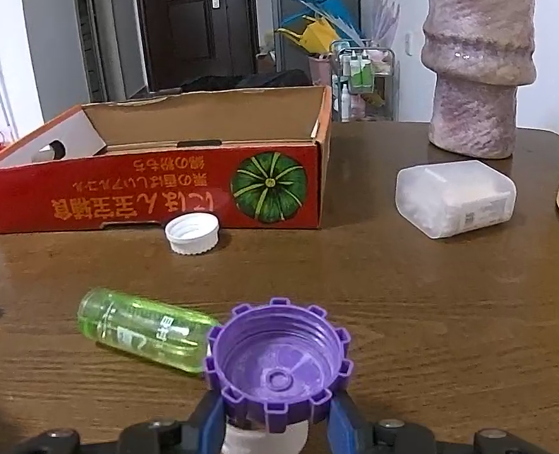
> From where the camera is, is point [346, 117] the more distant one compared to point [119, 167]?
Yes
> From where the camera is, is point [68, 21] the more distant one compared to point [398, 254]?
Yes
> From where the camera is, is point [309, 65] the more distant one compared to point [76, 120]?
Yes
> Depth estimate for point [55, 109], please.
2.84 m
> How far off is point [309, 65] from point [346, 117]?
0.83 m
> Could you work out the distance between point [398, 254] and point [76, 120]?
0.45 m
